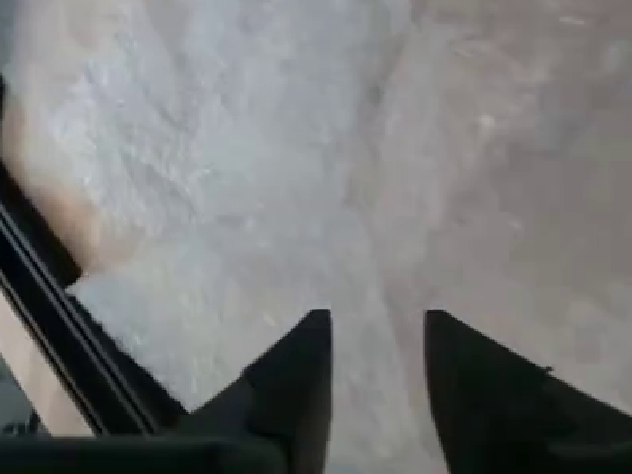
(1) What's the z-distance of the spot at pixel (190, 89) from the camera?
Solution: 0.264 metres
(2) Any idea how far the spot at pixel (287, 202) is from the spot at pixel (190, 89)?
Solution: 0.082 metres
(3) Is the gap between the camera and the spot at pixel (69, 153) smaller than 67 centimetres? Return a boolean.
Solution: true
